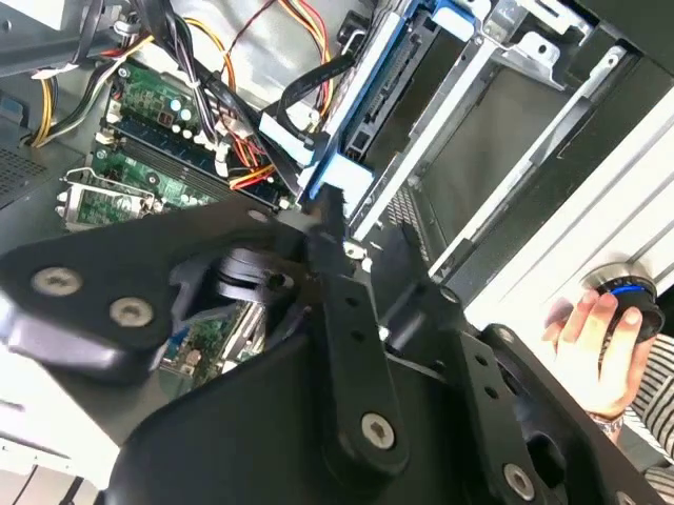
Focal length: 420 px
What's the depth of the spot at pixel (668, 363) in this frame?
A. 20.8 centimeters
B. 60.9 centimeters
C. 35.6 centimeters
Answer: B
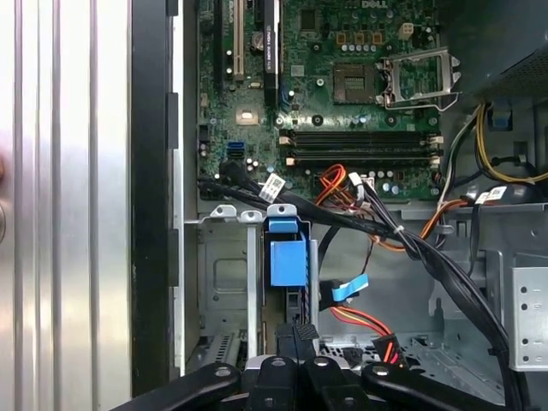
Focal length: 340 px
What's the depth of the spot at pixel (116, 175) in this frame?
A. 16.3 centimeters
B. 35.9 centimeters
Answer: B
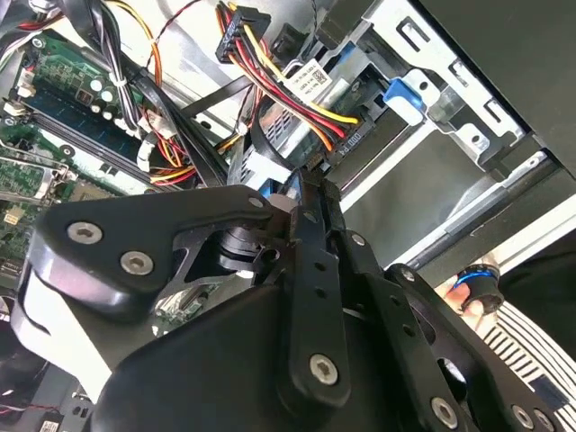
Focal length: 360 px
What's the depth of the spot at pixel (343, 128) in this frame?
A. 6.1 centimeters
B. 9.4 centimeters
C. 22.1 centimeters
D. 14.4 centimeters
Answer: D
